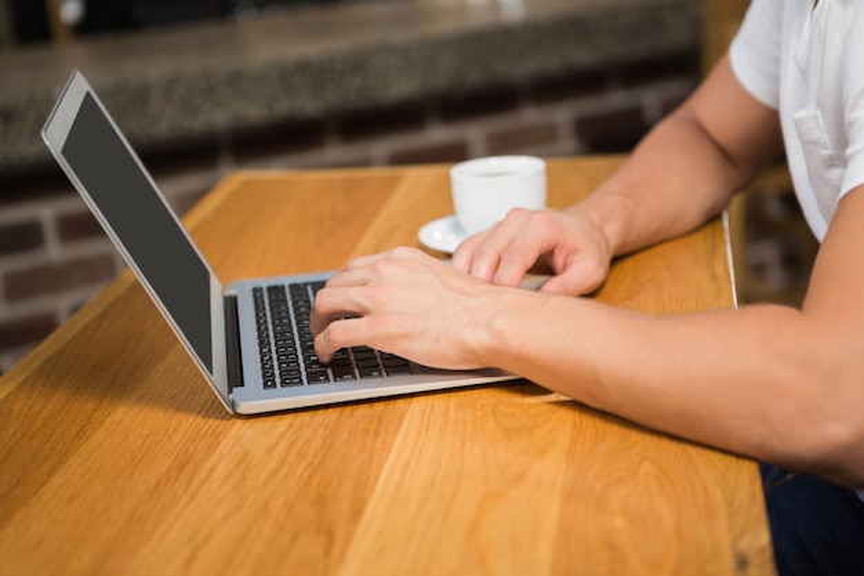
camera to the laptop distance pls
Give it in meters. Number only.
1.38
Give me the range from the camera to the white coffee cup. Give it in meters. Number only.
1.56
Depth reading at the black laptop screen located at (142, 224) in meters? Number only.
1.34
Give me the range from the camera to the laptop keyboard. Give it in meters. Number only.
1.37
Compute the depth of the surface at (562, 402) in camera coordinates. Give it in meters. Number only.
1.27
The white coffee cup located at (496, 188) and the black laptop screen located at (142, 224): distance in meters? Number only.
0.37
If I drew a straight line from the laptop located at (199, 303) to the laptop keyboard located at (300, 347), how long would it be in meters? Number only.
0.09
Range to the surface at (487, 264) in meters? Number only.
1.41
